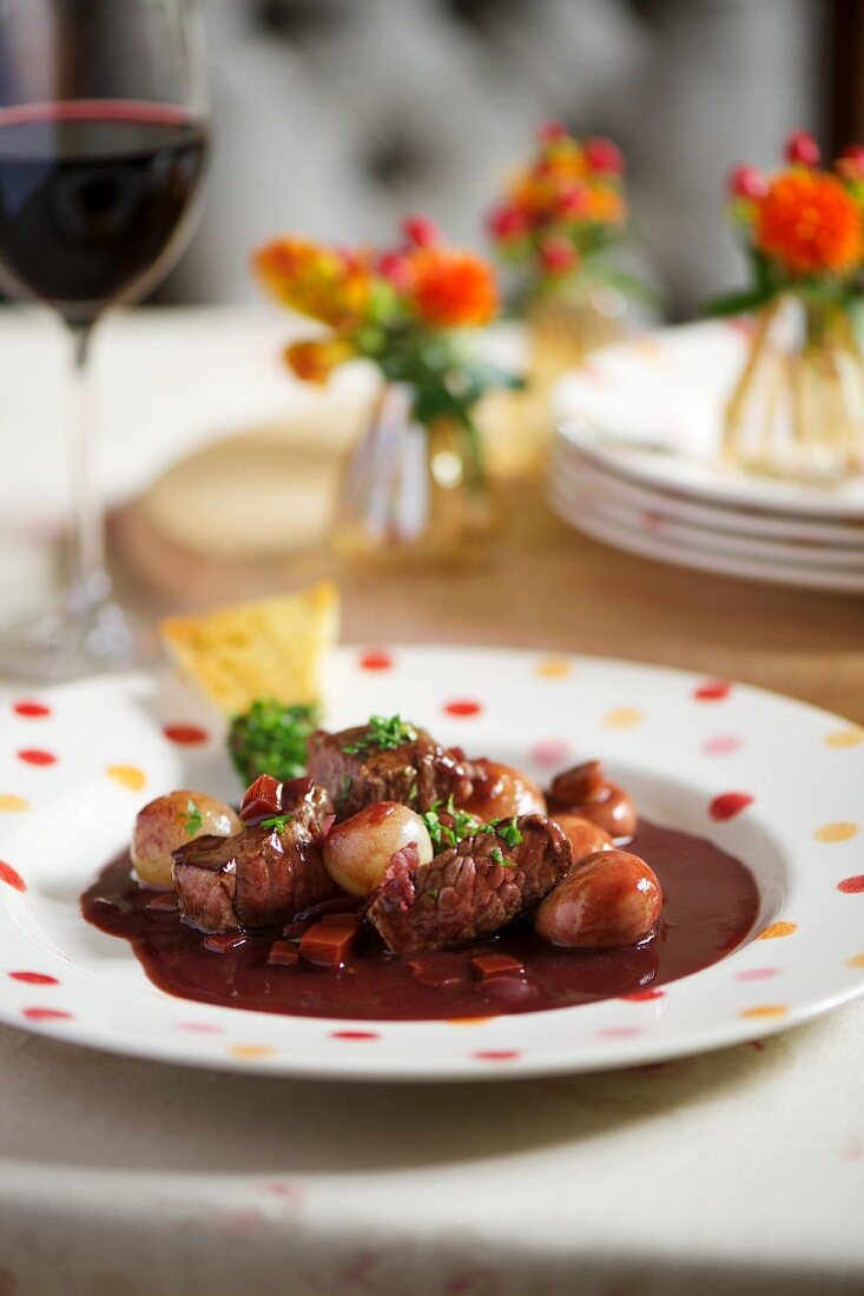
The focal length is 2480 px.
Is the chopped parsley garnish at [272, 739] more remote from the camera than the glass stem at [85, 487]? No
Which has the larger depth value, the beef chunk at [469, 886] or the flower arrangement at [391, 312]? The flower arrangement
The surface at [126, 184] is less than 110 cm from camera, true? Yes
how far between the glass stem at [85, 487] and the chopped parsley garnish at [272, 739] 21.3 cm
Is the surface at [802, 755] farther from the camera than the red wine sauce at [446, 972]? Yes
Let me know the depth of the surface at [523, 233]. 121.7 cm
